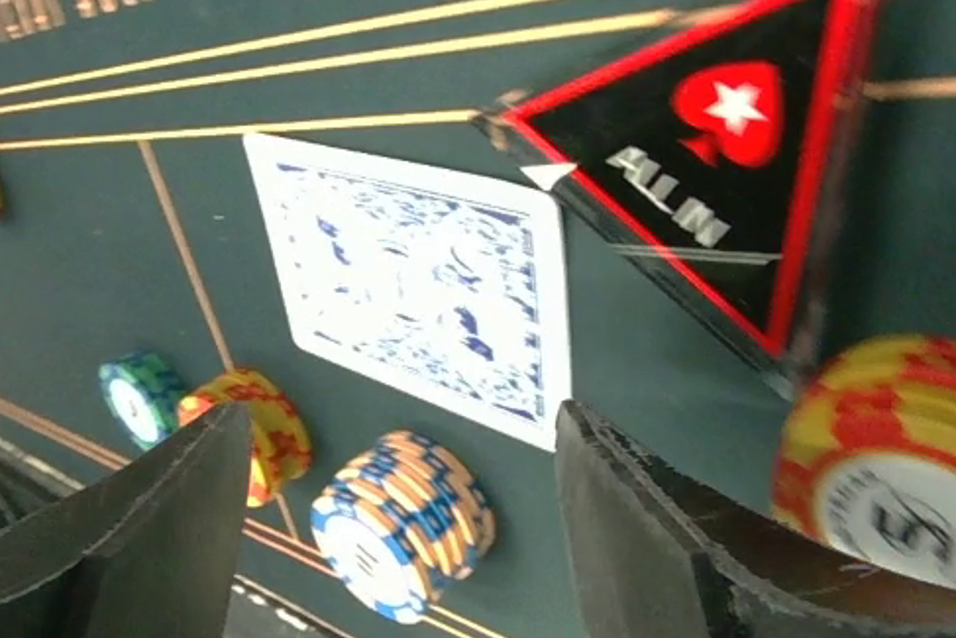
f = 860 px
Prompt: How far is the blue-and-white playing-card box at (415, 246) from me, looking through this camera?
Response: That's 0.186 m.

Prompt: How far apart sideways are the gripper tips and the blue-and-white playing-card box, and in what direction?
Response: 0.004 m right.

